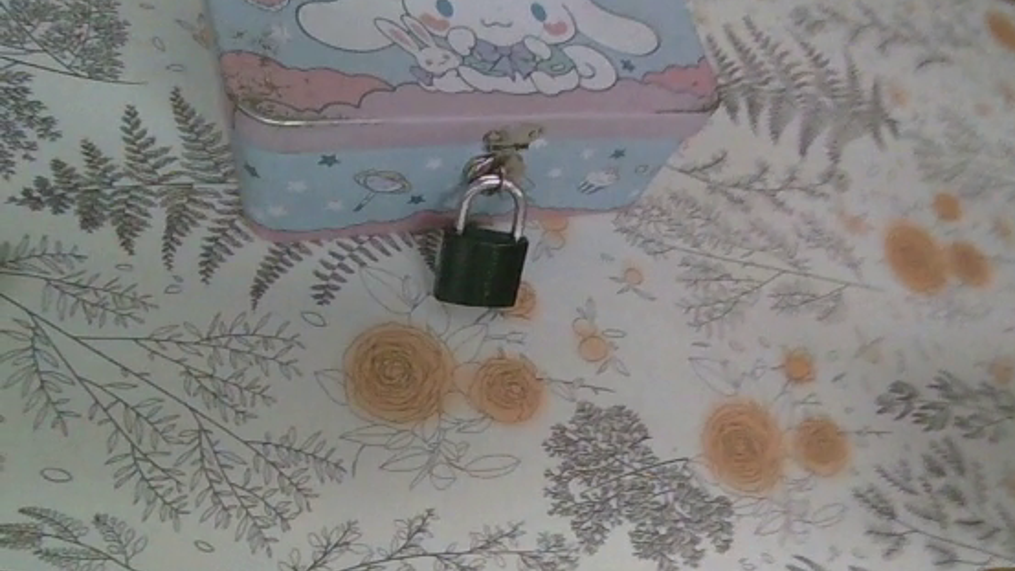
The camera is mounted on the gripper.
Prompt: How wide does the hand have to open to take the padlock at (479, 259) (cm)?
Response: 3.1 cm

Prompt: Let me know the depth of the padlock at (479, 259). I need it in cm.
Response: 26.8 cm

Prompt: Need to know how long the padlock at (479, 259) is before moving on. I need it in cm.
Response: 5.0 cm

